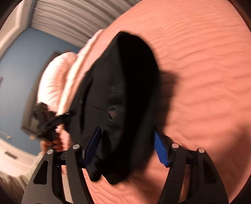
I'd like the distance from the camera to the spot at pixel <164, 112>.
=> I'd say 125 mm.
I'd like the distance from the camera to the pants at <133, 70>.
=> I'd say 98 mm.
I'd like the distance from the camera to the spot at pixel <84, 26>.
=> I'd say 1276 mm.
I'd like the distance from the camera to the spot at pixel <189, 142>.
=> I'd say 87 mm.
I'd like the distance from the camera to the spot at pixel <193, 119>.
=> I'd say 93 mm.
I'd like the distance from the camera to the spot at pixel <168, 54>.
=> I'd say 157 mm.
